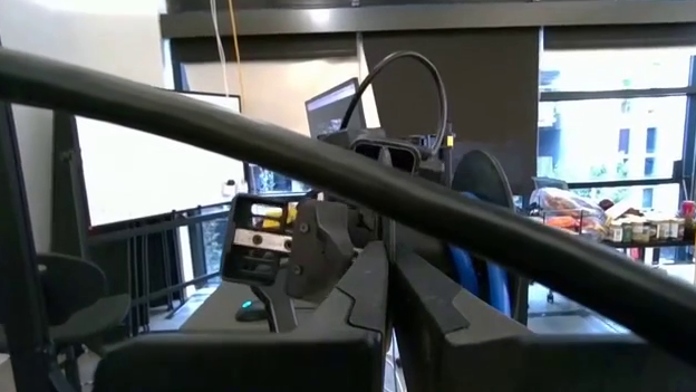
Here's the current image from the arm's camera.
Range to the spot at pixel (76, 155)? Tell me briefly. 2.18 m.
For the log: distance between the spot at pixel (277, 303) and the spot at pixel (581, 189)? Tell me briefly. Close to 3.63 m.
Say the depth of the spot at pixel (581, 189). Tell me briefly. Close to 3.34 m.
